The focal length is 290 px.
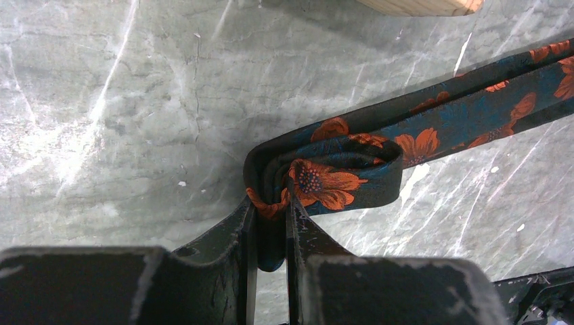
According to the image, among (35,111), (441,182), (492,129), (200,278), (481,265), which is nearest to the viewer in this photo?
(200,278)

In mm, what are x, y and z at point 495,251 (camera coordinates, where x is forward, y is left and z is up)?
(289, -209, -87)

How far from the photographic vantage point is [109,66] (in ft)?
0.37

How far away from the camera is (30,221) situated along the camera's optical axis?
125 millimetres

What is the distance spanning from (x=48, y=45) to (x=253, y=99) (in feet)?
0.26

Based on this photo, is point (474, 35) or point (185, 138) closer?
point (185, 138)

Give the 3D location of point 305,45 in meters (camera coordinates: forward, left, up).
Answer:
(0.135, -0.009, 0.055)

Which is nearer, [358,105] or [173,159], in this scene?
[173,159]

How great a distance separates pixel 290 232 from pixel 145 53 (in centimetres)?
8.9

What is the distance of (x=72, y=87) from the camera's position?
110mm

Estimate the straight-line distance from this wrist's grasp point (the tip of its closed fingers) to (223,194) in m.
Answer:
0.03

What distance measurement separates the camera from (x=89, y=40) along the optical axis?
106mm

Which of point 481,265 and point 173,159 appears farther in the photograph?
point 481,265

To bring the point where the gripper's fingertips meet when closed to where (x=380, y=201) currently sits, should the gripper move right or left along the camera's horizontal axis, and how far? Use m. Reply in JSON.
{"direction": "right", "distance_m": 0.057}

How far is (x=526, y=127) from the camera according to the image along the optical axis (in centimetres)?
20.8

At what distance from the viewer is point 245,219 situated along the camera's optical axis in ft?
0.34

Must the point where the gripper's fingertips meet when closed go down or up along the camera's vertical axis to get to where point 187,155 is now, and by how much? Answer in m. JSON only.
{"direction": "up", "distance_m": 0.022}

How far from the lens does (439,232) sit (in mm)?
240

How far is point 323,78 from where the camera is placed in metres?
0.15

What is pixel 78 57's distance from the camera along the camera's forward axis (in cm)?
10.7

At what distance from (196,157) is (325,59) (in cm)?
7.8

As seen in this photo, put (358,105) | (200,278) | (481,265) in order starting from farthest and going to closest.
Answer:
(481,265)
(358,105)
(200,278)

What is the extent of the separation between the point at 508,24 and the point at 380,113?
9.8 centimetres

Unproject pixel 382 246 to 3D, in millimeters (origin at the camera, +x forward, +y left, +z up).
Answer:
(220, -73, -62)

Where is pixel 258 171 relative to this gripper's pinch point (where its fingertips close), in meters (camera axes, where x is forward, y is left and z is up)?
(-0.002, 0.008, 0.014)

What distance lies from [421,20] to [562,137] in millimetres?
196

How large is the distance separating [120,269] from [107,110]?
0.347ft
